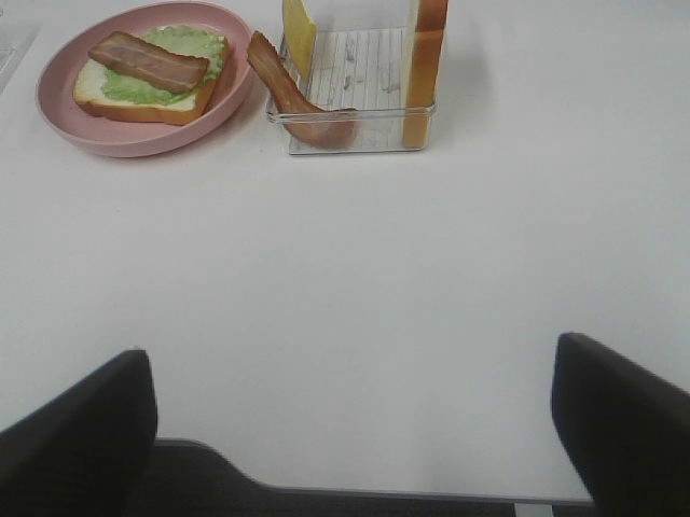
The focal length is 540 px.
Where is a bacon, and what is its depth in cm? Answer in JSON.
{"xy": [123, 53], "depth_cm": 51.3}
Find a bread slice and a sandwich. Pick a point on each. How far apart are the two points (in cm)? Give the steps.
Bread slice: pixel (178, 113), depth ~ 47.0 cm
Sandwich: pixel (159, 75), depth ~ 49.1 cm
Gap across the image ~ 4.5 cm
Depth gap = 49.1 - 47.0 = 2.1 cm
Straight-line distance = sqrt(gap across the image**2 + depth gap**2) = sqrt(4.5**2 + 2.1**2) = 5.0 cm
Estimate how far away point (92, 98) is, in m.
0.487
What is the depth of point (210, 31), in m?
0.551
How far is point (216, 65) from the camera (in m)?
0.501
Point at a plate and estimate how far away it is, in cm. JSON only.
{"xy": [99, 135], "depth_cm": 48.9}
